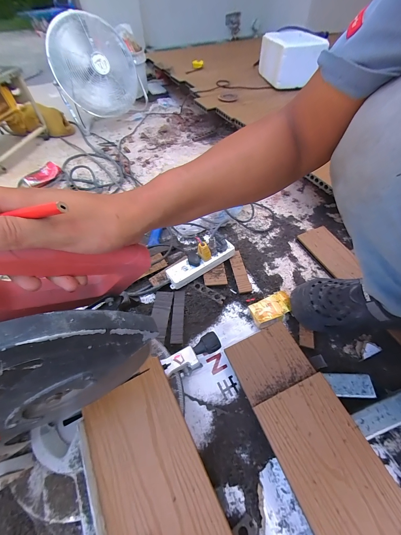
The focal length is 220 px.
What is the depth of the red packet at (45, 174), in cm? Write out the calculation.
Edges: (25, 185), (57, 165)
Real span ≈ 14.8 cm
Apparent span = √((57 − 25)² + (185 − 165)²) = 38 px
Depth = focal length × real span / apparent span = 220 × 14.8 / 38 = 85.7 cm
